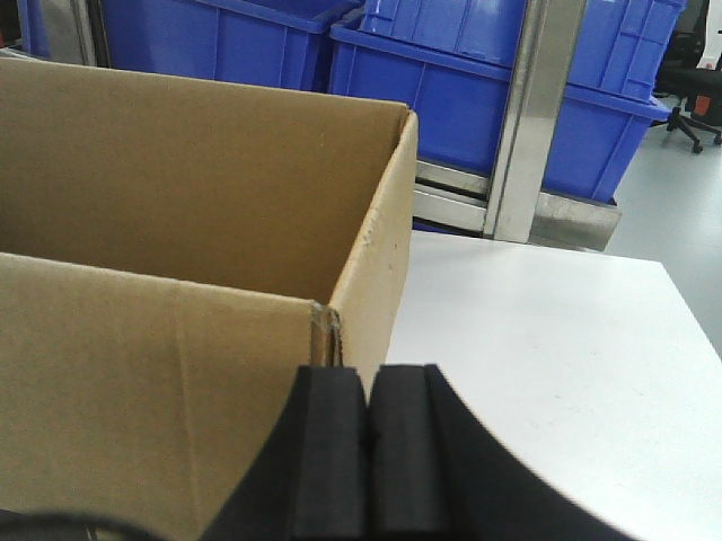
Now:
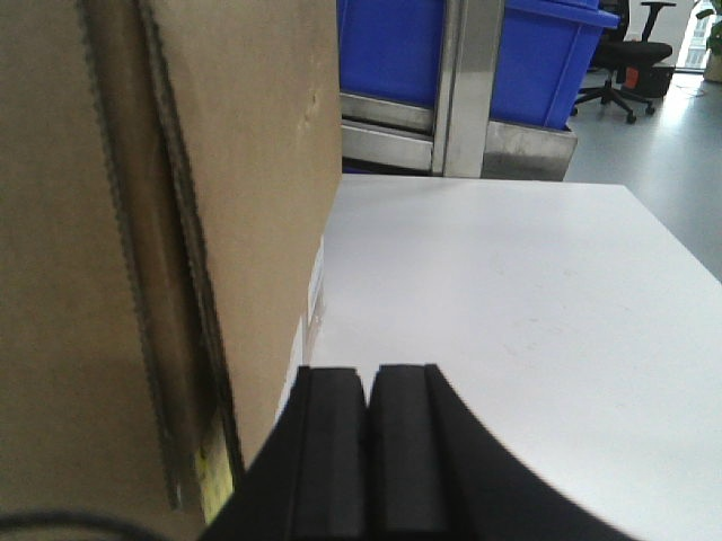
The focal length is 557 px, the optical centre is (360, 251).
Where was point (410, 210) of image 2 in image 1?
[460, 274]
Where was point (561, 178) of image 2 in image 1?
[604, 246]
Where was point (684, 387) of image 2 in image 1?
[676, 474]
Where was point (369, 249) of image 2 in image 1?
[422, 313]
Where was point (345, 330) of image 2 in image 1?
hidden
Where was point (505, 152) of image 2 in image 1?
[553, 218]
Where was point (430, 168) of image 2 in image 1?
[482, 230]
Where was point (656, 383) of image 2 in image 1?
[653, 469]
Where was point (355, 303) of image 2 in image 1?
hidden
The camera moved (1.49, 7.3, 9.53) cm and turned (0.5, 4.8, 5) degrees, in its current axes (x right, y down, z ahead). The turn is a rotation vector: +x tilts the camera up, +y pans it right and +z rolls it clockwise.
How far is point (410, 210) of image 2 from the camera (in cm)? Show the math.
Match in image 1: (460, 274)
Lens distortion: small
With the camera's turn undone = (460, 274) rotated by (-0.5, -4.8, -5) degrees = (414, 272)
Parallax in y = 272 - 210 = 62 px
Pixels from centre = 272 - 251 = 21 px
Depth = (focal length · move down - pixels from centre · move ahead) / parallax = (557 · 7.3 - 21 · 9.53) / 62 = (4066.1 - 200.13) / 62 = 3865.97 / 62 = 62.4 cm
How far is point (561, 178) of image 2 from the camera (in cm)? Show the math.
Match in image 1: (604, 246)
Lens distortion: small
With the camera's turn undone = (604, 246) rotated by (-0.5, -4.8, -5) degrees = (549, 232)
Parallax in y = 232 - 178 = 54 px
Pixels from centre = 232 - 251 = -19 px
Depth = (focal length · move down - pixels from centre · move ahead) / parallax = (557 · 7.3 - (-19) · 9.53) / 54 = (4066.1 - (-181.07)) / 54 = 4247.17 / 54 = 78.7 cm
